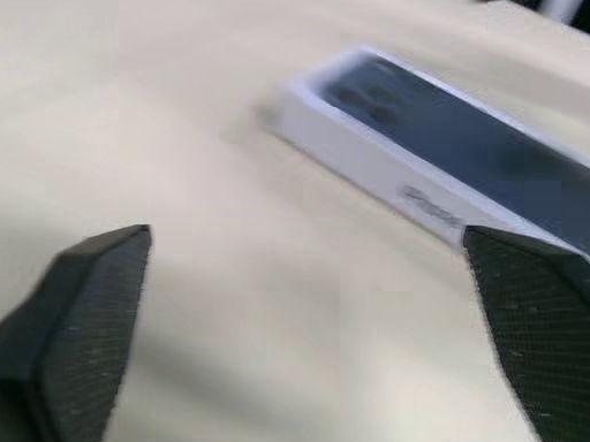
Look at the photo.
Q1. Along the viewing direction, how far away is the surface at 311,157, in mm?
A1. 230

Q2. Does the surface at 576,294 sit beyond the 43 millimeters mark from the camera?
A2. yes

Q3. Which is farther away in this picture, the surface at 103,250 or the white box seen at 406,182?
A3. white box seen at 406,182

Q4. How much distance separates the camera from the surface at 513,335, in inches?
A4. 3.4

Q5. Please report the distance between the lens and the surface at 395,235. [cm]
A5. 20.7

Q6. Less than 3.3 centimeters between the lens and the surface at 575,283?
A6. no

